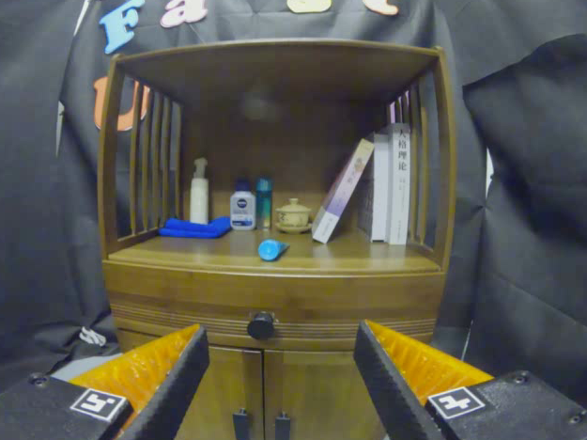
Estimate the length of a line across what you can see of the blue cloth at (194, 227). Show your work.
Physical size: about 15.8 cm
Opposite edges: (159, 229), (229, 227)
Size in pixels = sqrt((229 - 159)^2 + (229 - 227)^2) = 70 px
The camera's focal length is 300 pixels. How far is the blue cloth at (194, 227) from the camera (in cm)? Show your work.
Depth = focal length * physical size / size in pixels = 300 * 15.8 / 70 = 67.7 cm
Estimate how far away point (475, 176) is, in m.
0.93
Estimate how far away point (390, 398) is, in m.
0.08
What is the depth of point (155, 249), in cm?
50.6
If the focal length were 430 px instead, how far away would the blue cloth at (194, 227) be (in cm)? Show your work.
Depth = focal length * physical size / size in pixels = 430 * 15.8 / 70 = 97.1 cm
